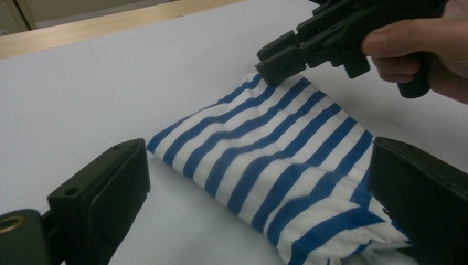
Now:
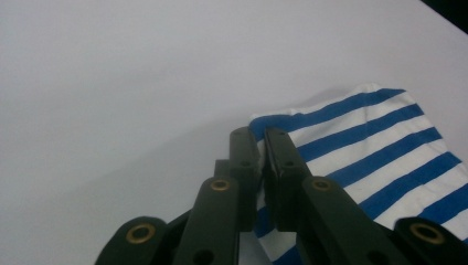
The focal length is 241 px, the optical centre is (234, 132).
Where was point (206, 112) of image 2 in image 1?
[152, 109]
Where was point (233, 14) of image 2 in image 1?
[169, 50]
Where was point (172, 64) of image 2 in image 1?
[128, 87]
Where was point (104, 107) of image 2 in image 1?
[87, 118]
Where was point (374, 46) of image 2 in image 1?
hidden
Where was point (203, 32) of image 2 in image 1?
[148, 65]
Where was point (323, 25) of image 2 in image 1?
[237, 43]
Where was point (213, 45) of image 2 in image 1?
[155, 71]
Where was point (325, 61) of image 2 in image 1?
[237, 65]
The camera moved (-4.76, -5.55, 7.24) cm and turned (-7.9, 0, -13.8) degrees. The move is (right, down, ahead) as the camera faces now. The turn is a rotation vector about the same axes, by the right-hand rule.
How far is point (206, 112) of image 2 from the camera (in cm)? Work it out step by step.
In image 1: (152, 109)
Lens distortion: small
Without the rotation = (152, 109) rotated by (7.9, 0, 13.8) degrees = (162, 55)
Shift in y = 55 - 112 = -57 px
Pixels from centre = 55 - 132 = -77 px
Depth = (focal length · move down - pixels from centre · move ahead) / shift = (241 · (-5.55) - (-77) · 7.24) / (-57) = (-1337.55 - (-557.48)) / (-57) = -780.07 / (-57) = 13.7 cm
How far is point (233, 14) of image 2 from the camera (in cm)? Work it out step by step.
In image 1: (169, 50)
Lens distortion: small
Without the rotation = (169, 50) rotated by (7.9, 0, 13.8) degrees = (192, -3)
Shift in x = 192 - 233 = -41 px
Pixels from centre = 192 - 234 = -42 px
Depth = (focal length · move right - pixels from centre · move ahead) / shift = (241 · (-4.76) - (-42) · 7.24) / (-41) = (-1147.16 - (-304.08)) / (-41) = -843.08 / (-41) = 20.6 cm
